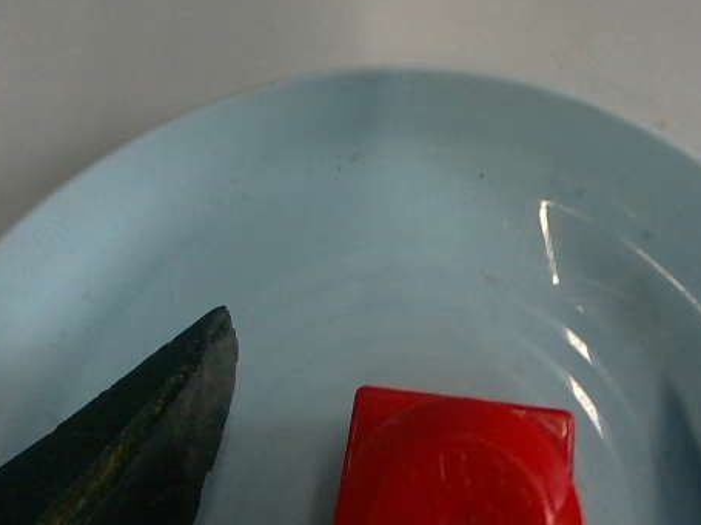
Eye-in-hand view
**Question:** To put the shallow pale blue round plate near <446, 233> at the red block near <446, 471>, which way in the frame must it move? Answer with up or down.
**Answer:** down

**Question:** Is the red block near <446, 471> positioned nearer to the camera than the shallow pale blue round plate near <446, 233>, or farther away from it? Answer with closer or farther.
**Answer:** closer

